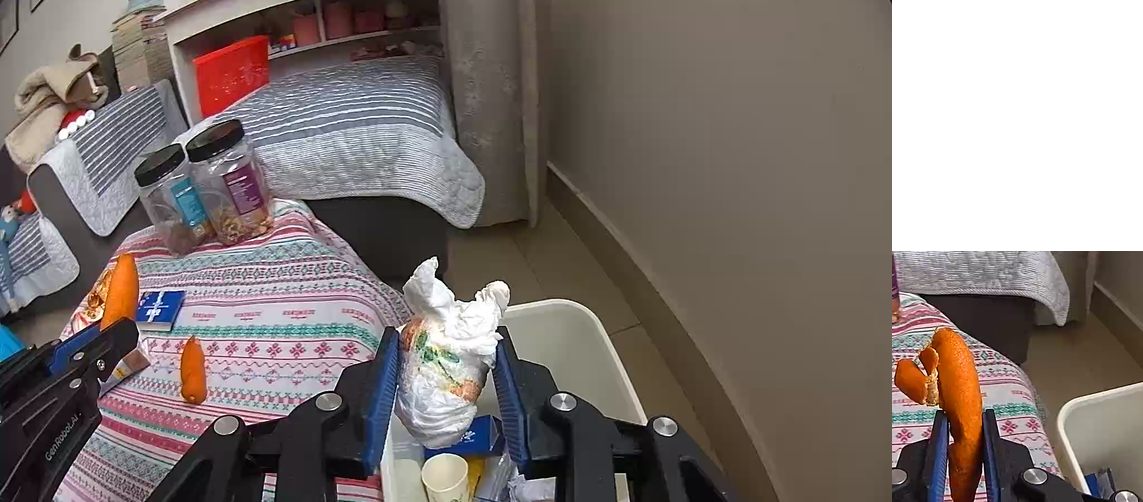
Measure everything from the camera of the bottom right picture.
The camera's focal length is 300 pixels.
Query: Relative to the camera, is pixel (977, 368) farther off than pixel (948, 400)?
Result: Yes.
Query: Guess how far the orange peel at (959, 410) is from the lens.
Result: Approx. 109 mm.
Query: Pixel (904, 461) is how far from the camera?
Result: Approx. 86 mm.
